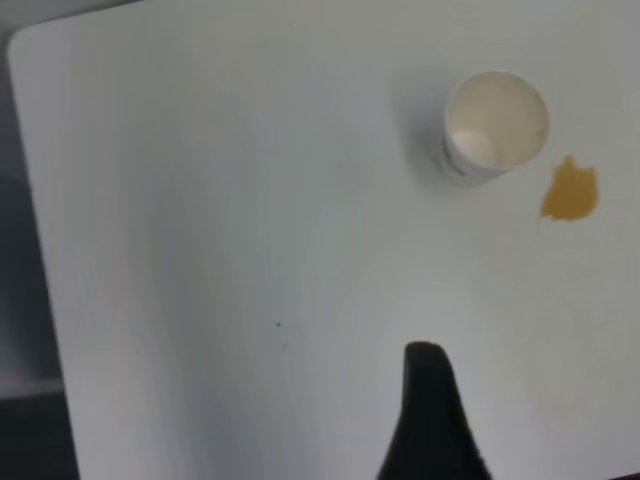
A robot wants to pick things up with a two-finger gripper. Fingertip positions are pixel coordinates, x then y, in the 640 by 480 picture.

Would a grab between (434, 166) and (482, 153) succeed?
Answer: Yes

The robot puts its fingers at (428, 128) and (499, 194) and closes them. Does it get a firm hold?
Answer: Yes

